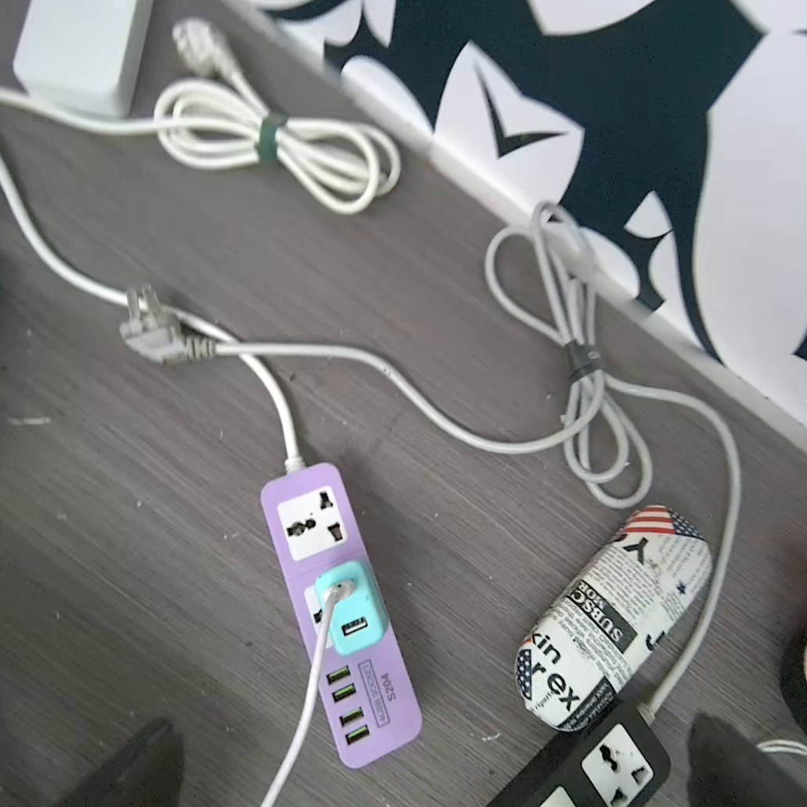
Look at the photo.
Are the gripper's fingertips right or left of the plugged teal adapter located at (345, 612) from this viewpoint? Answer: right
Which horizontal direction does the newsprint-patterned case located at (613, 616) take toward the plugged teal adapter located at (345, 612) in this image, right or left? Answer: left
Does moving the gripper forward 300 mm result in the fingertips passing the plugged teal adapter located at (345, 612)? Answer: Yes.
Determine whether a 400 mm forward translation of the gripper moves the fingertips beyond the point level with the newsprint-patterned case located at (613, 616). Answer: Yes.
